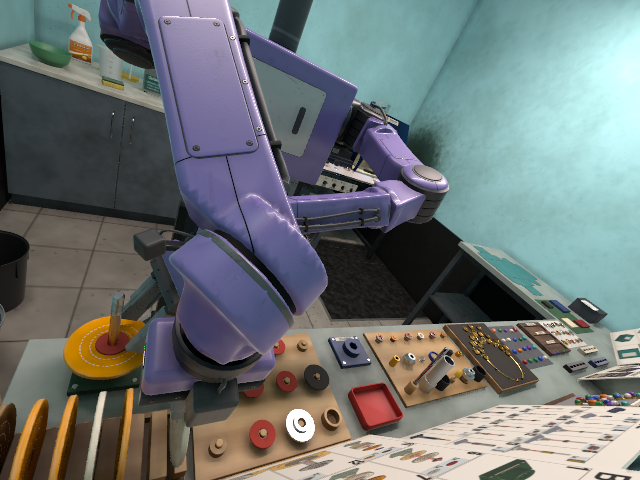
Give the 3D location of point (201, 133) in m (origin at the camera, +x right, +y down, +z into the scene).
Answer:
(-0.071, -0.064, 0.175)

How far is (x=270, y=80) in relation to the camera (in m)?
0.566

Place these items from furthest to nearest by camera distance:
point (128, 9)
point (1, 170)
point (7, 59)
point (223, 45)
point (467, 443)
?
point (1, 170) → point (7, 59) → point (467, 443) → point (128, 9) → point (223, 45)

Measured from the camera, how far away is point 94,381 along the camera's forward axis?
392mm

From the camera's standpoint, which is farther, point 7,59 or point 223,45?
point 7,59

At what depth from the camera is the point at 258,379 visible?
0.247 metres

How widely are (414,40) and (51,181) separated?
284.2cm

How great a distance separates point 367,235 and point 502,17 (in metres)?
2.185

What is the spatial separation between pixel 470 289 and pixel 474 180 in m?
0.865

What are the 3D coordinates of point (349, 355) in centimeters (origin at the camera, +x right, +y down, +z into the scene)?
(6.2, 24.5, 61.8)

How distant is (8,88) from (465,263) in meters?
2.912

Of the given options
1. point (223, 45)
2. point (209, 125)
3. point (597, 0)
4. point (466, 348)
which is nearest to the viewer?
point (209, 125)

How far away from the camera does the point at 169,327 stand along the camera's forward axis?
0.221m

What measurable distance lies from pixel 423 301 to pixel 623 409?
1547 millimetres

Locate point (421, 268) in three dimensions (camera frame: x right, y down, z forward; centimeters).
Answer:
(92.2, 25.9, 265.1)

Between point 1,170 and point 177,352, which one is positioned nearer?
point 177,352

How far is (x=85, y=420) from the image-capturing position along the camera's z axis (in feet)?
1.189

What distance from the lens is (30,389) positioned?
365 millimetres

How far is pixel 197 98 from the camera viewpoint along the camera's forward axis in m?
0.182

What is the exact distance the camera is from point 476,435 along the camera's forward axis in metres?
0.472

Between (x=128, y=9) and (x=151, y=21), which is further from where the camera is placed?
(x=128, y=9)

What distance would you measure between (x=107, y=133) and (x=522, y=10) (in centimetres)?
297.5

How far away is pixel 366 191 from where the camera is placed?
486 millimetres
